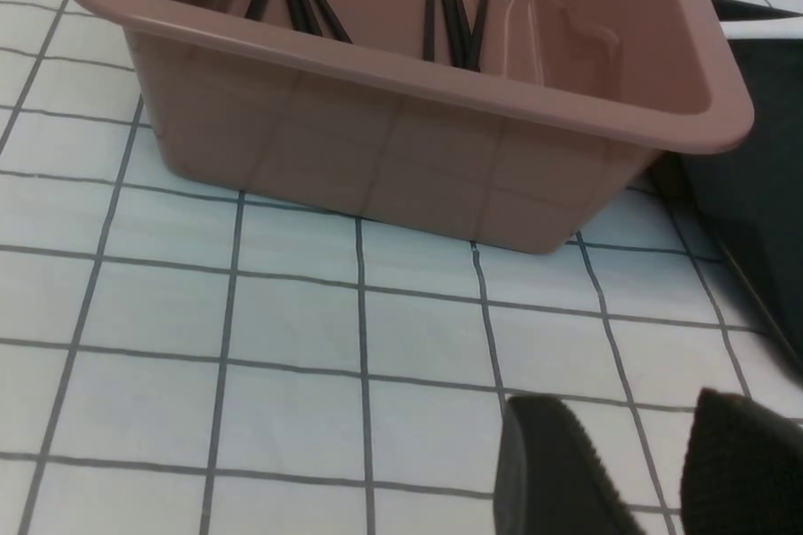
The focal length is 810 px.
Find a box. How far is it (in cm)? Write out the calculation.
Pixel: (366, 146)
Edge pixels: (140, 88), (746, 88)
Size in the image = 746 − 140 = 606 px
Real size ≈ 19.4 cm
Distance = focal length × real size / size in the image = 810 × 19.4 / 606 = 25.9 cm
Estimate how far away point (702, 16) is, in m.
0.288
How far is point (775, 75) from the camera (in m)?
0.425
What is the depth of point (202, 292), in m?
0.273
